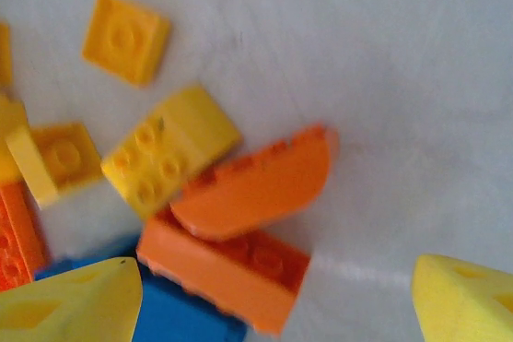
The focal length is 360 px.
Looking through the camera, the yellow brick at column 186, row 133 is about 5.7 in away.
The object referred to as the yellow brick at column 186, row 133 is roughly 2.3 in long.
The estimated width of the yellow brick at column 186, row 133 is 1.2 in.
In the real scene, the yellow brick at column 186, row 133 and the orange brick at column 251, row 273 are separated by 2.3 in, point to point.
